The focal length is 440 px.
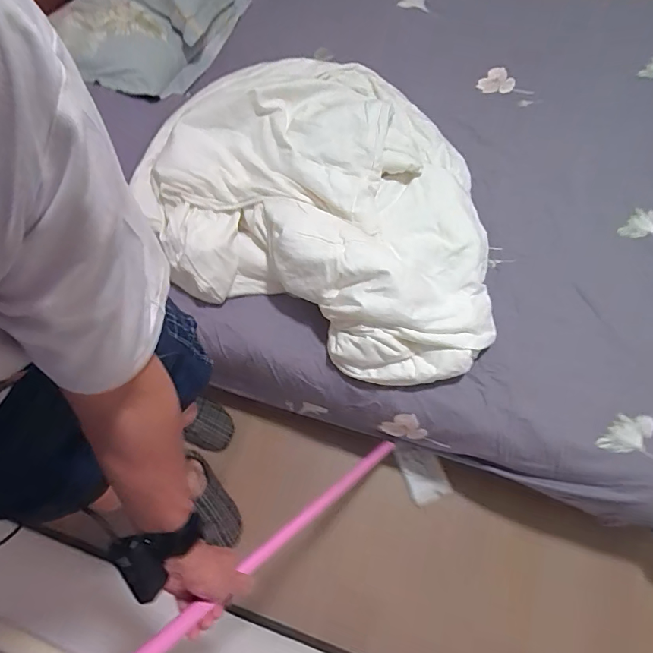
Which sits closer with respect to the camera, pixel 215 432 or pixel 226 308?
pixel 226 308

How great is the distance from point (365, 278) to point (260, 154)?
455mm

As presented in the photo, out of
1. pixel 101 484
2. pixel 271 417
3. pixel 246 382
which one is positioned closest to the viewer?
pixel 101 484

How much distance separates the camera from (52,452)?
65.3 centimetres

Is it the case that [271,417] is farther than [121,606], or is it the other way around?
[271,417]

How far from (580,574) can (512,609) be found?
20.8cm

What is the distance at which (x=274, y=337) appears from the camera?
3.696 ft

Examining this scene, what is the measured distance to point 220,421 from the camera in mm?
1347

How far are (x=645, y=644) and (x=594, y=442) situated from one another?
62.5 centimetres

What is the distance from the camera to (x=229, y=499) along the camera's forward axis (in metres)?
1.264

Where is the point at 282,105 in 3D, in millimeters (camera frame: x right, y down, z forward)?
(-113, -559, 1116)

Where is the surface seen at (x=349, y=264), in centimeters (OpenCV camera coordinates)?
(5.1, -13.6, 96.8)

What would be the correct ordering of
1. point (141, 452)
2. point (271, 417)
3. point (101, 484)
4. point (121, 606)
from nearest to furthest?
point (141, 452)
point (101, 484)
point (121, 606)
point (271, 417)

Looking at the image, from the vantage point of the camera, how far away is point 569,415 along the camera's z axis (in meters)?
1.026

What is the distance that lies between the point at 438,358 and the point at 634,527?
2.305 feet

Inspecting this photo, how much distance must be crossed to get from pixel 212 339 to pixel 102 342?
0.860 meters

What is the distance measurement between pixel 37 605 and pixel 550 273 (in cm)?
140.6

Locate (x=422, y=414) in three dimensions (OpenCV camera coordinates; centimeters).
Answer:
(22.9, 20.9, 104.8)

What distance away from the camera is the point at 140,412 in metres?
0.391

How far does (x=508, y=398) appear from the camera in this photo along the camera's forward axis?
40.83 inches

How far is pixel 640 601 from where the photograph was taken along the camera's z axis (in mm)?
1172

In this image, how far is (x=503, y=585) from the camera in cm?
125.0

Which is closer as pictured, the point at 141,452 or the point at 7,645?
the point at 141,452
